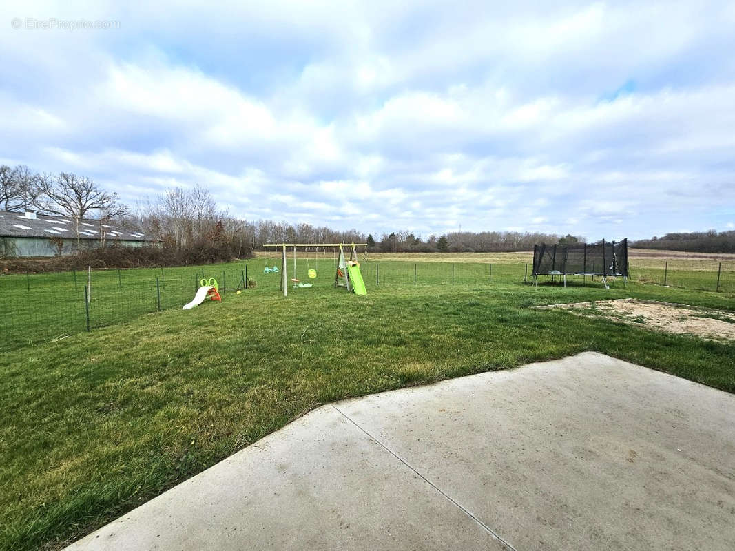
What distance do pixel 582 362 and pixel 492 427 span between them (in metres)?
2.16

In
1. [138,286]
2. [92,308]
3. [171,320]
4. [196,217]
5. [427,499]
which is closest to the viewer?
[427,499]

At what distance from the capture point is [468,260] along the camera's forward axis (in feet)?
155

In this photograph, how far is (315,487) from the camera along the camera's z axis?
1846 millimetres

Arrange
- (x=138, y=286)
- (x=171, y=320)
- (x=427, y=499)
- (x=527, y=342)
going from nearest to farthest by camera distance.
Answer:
(x=427, y=499)
(x=527, y=342)
(x=171, y=320)
(x=138, y=286)

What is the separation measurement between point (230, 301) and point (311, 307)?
3366 millimetres

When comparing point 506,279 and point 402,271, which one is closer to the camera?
point 506,279

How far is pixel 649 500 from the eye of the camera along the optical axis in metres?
1.71

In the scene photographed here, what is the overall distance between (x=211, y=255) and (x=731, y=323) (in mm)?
40150

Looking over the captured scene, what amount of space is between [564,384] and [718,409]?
3.57 ft

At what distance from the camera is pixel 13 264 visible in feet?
69.4

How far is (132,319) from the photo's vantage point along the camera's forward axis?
7.46 metres

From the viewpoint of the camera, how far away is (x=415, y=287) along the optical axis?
43.0 feet

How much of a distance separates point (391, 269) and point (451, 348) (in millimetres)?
22358

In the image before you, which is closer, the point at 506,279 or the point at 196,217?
the point at 506,279

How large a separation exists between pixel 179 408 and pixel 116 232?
42429 mm

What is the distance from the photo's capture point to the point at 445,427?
2451 millimetres

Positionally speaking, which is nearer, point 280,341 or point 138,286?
point 280,341

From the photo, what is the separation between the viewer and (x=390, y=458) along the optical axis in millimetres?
2102

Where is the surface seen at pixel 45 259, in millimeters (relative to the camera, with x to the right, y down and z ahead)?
(-24613, -1236, 24797)

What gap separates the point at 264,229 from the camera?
6744 cm

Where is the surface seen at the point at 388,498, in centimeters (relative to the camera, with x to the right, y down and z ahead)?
(12, 120, 176)

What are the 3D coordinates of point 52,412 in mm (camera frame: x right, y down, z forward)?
(-2804, 1221, 2887)
